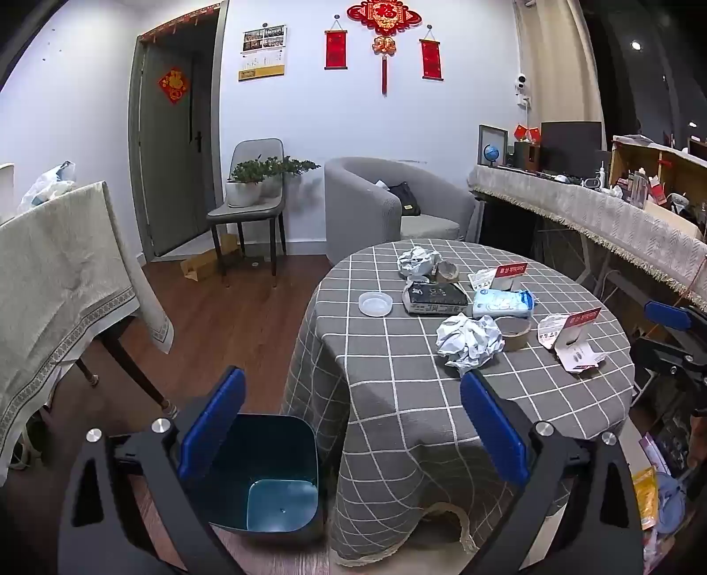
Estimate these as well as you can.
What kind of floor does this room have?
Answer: The room has a brown wood-look floor.
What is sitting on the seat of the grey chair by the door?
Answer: Potted green plants
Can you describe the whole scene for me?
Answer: This is a room with white walls, red hanging decorations and a grey armchair near the back. A round table with a checked cloth holds crumpled paper, tape rolls and other small items, and a long cluttered table stands on the right. Two dark robot arms with blue-padded grippers reach in from the bottom and the right edge.
Verify: point x=369, y=293 has smaller depth from the camera than point x=283, y=503.
Answer: yep
Point x=369, y=293 to the bin seen at x=264, y=477, how far in centimetres?
Answer: Approximately 56.2 centimeters.
